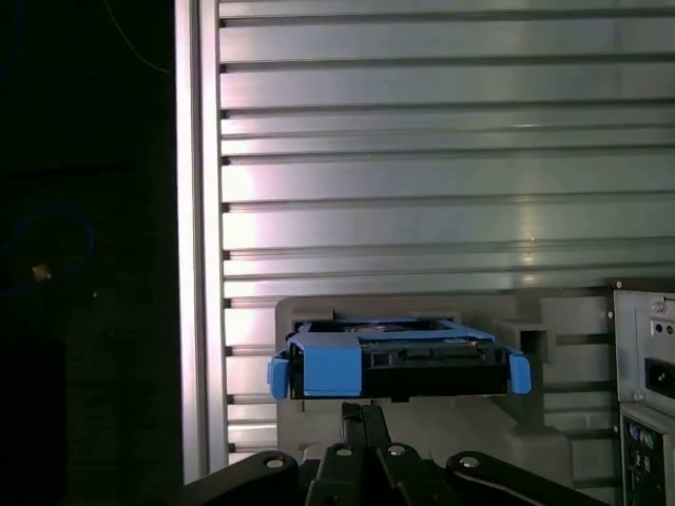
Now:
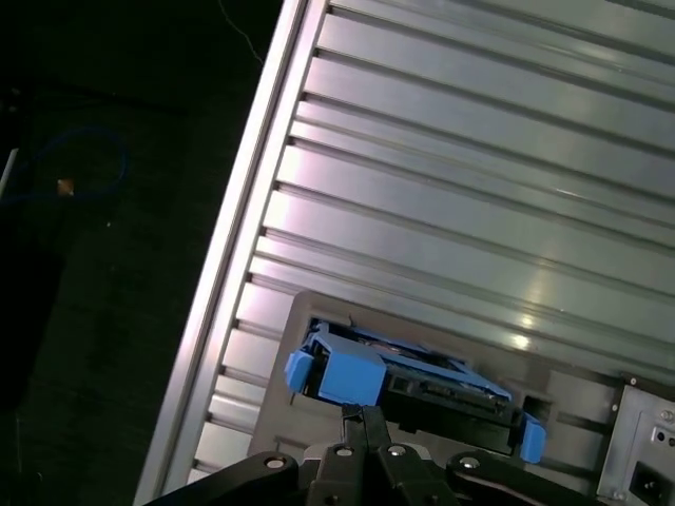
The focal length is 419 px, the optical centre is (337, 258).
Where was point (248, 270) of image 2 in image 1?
[223, 296]
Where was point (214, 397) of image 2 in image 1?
[230, 428]
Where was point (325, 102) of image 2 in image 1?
[246, 113]
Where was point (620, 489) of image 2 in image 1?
[638, 390]
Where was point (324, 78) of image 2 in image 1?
[238, 91]
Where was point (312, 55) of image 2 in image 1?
[219, 72]
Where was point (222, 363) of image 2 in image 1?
[227, 392]
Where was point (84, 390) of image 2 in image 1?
[123, 460]
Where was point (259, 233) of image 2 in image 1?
[223, 258]
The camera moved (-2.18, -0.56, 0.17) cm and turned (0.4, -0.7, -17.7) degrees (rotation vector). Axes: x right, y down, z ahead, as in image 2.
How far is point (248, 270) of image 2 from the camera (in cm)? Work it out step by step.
Match in image 1: (223, 296)
Lens distortion: small
With the camera's turn undone = (223, 296) rotated by (-0.4, 0.7, 17.7) degrees = (222, 263)
Parallax in x = 222 − 248 = -26 px
Pixels from centre = 222 − 337 = -115 px
Depth = (focal length × move right − pixels from centre × move ahead) ÷ parallax = (419 × (-2.18) − (-115) × 0.17) ÷ (-26) = (-913.42 − (-19.55)) ÷ (-26) = -893.87 ÷ (-26) = 34.4 cm
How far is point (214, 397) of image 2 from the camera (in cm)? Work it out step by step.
Match in image 1: (230, 428)
Lens distortion: small
With the camera's turn undone = (230, 428) rotated by (-0.4, 0.7, 17.7) degrees = (188, 391)
Parallax in x = 188 − 214 = -26 px
Pixels from centre = 188 − 337 = -149 px
Depth = (focal length × move right − pixels from centre × move ahead) ÷ parallax = (419 × (-2.18) − (-149) × 0.17) ÷ (-26) = (-913.42 − (-25.33)) ÷ (-26) = -888.09 ÷ (-26) = 34.2 cm
